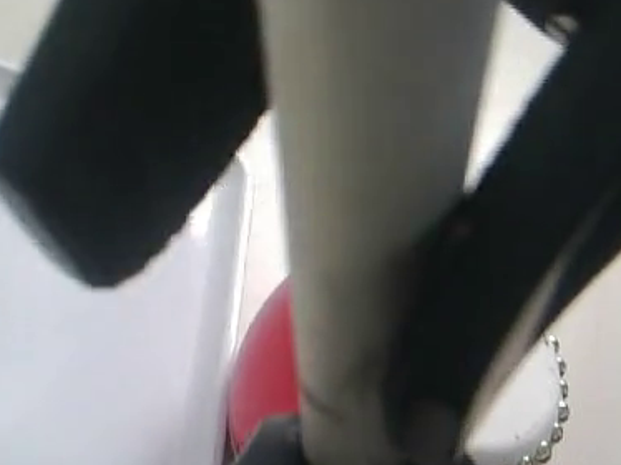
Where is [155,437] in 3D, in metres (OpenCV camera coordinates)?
(-0.068, 0.090, 0.363)

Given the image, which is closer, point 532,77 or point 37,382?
point 37,382

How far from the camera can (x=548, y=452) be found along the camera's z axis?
1.038 feet

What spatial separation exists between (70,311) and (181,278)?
0.060 meters

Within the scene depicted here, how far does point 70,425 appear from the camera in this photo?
35.1 centimetres

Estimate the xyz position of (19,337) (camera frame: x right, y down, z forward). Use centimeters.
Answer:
(-12.8, 4.7, 36.8)

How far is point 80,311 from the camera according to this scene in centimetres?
38.8

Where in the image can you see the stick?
(374, 146)

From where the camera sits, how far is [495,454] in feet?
0.983

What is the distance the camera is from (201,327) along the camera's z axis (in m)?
0.408

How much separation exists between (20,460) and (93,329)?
0.231ft

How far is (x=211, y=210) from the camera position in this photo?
1.506 ft

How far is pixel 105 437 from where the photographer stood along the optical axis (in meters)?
0.354

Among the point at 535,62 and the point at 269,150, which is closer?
the point at 269,150

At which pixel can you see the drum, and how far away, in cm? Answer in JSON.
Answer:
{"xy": [254, 397], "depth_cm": 32.8}

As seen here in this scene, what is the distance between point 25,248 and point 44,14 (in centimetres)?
17.7

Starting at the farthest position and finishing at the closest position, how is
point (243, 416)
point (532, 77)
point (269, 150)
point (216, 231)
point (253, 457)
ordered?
point (532, 77), point (269, 150), point (216, 231), point (243, 416), point (253, 457)

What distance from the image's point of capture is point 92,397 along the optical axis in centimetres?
36.3
